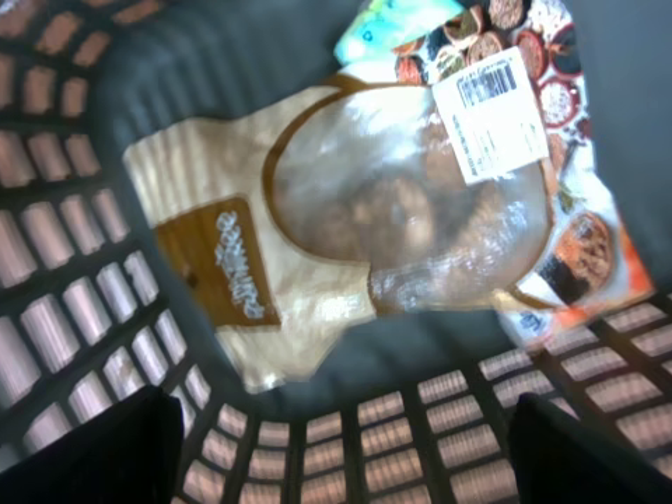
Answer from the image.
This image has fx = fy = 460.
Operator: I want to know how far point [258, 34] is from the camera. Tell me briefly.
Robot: The z-distance from the camera to point [258, 34] is 235 millimetres.
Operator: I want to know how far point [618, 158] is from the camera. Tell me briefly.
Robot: The z-distance from the camera to point [618, 158] is 247 millimetres.
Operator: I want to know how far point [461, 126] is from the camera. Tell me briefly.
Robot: The z-distance from the camera to point [461, 126] is 198 millimetres.
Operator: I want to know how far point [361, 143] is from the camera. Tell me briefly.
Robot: The z-distance from the camera to point [361, 143] is 216 millimetres.
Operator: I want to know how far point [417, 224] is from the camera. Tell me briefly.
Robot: The z-distance from the camera to point [417, 224] is 207 millimetres.
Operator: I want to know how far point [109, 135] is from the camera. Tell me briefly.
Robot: The z-distance from the camera to point [109, 135] is 237 millimetres.
